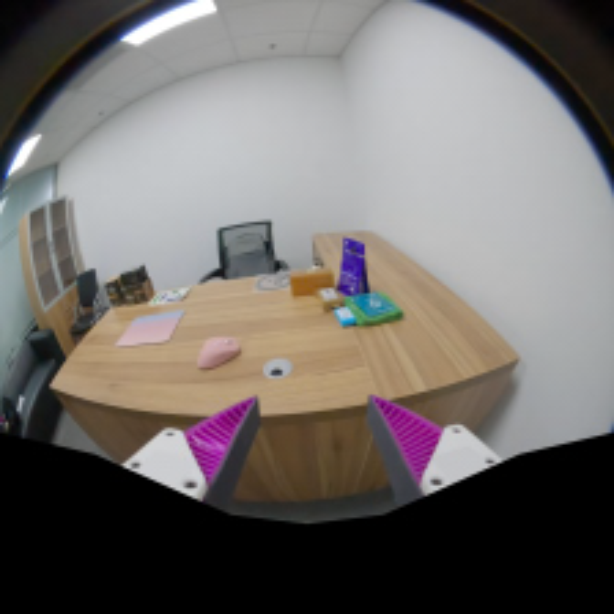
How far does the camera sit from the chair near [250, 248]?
1.602 metres

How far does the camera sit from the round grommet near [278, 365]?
0.546 metres

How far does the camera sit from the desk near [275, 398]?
0.460 metres

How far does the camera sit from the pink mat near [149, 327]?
0.745 metres

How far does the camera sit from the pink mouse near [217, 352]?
0.560 metres

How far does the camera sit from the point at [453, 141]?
0.582 metres

